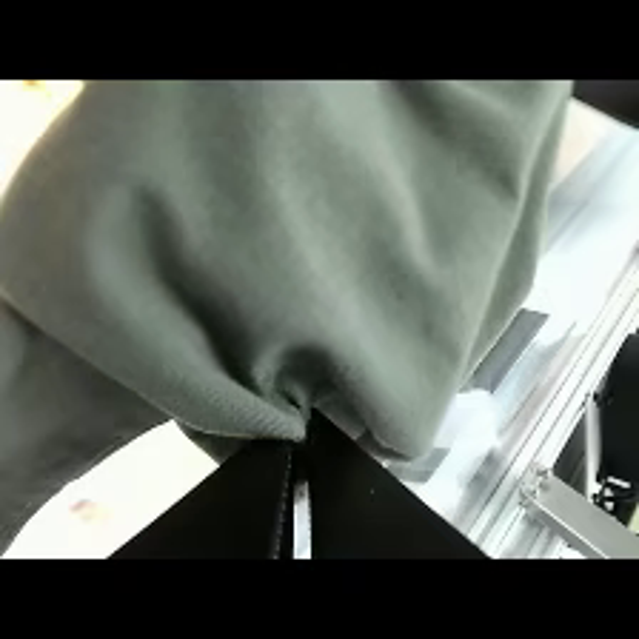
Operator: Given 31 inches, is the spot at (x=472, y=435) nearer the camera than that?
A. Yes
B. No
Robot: A.
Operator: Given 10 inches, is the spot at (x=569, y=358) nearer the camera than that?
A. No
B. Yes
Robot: A.
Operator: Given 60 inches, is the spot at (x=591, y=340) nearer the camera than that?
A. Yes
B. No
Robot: A.
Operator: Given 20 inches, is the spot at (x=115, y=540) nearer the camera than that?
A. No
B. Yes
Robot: B.
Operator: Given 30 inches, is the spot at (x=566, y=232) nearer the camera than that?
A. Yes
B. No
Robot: A.
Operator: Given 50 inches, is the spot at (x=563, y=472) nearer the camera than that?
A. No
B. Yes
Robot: B.
